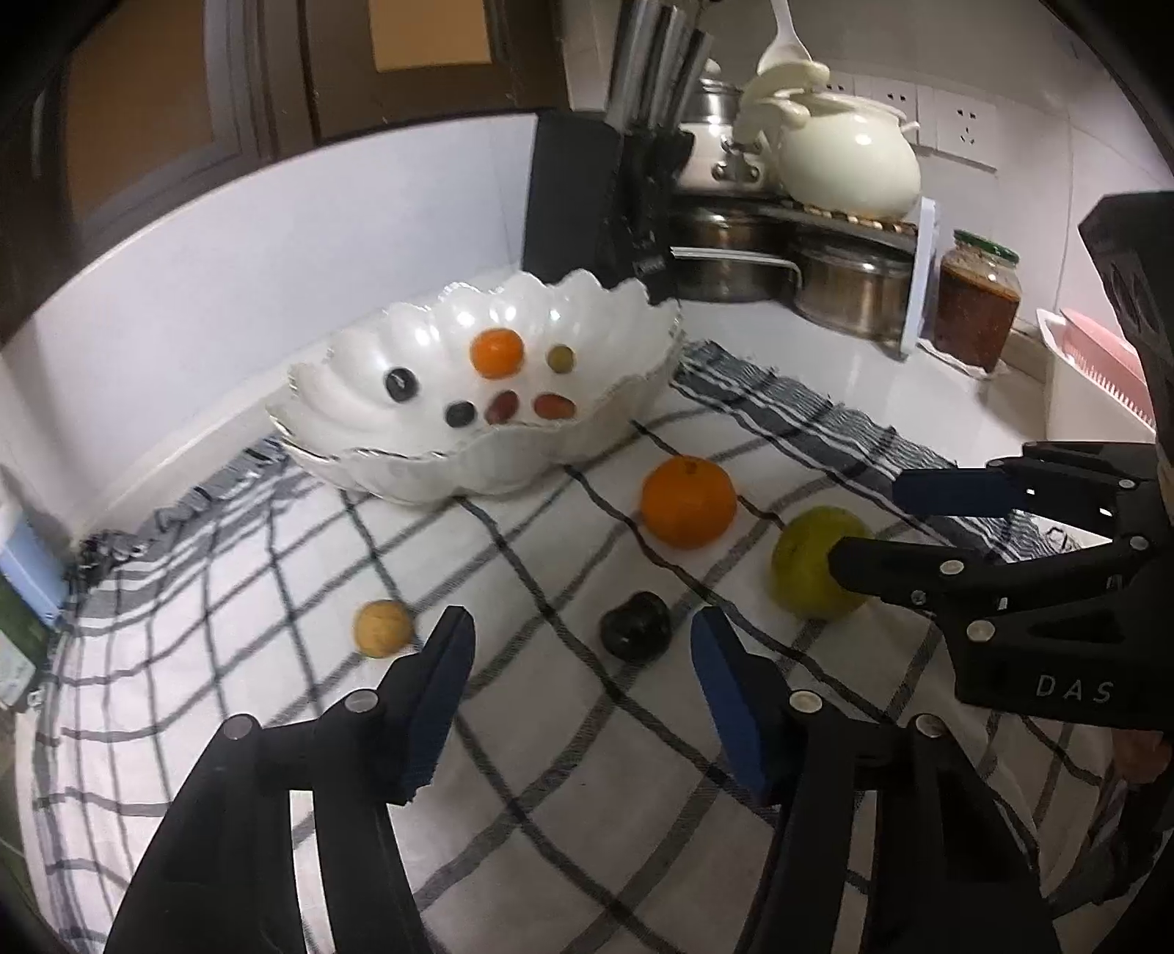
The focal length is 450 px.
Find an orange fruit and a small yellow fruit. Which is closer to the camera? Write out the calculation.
Orange fruit: at (687, 498), depth ≈ 20.1 cm
Small yellow fruit: at (805, 588), depth ≈ 15.9 cm
Depths: 15.9 < 20.1
Closer: small yellow fruit
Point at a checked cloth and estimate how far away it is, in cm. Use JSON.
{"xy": [585, 816], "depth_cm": 12.9}
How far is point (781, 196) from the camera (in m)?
0.382
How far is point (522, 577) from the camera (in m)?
0.212
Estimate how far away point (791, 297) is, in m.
0.484
